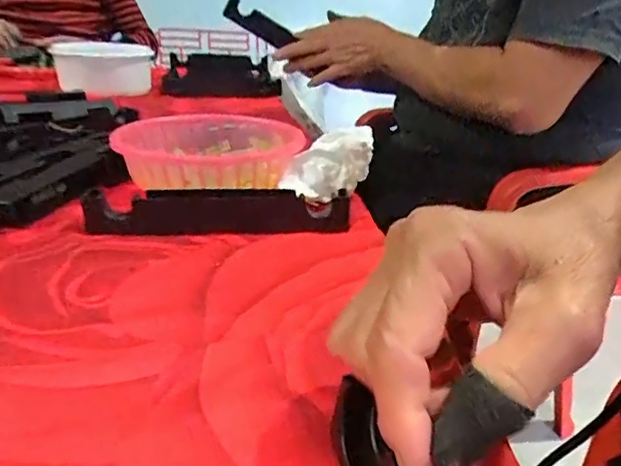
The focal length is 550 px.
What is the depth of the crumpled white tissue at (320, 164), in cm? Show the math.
Endpoints: (287, 189), (369, 126)
Real size: about 9.2 cm
Apparent size = sqrt((369 - 287)^2 + (189 - 126)^2) = 103 px
Distance from the camera = focal length * real size / apparent size = 550 * 9.2 / 103 = 49.1 cm
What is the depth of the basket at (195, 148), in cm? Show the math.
Endpoints: (109, 146), (306, 142)
Real size: about 18.6 cm
Apparent size = sqrt((306 - 109)^2 + (146 - 142)^2) = 197 px
Distance from the camera = focal length * real size / apparent size = 550 * 18.6 / 197 = 51.9 cm
